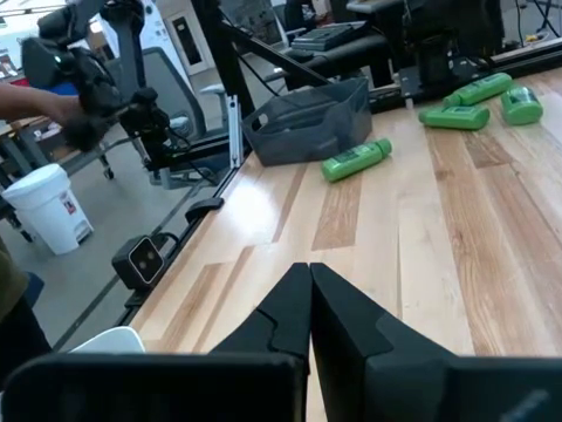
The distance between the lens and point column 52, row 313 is 2128 millimeters.
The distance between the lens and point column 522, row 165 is 412 millimeters.
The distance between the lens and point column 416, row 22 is 622 millimeters.
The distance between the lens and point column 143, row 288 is 429 millimeters.
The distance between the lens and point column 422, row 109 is 655 millimeters.
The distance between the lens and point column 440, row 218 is 379 millimeters.
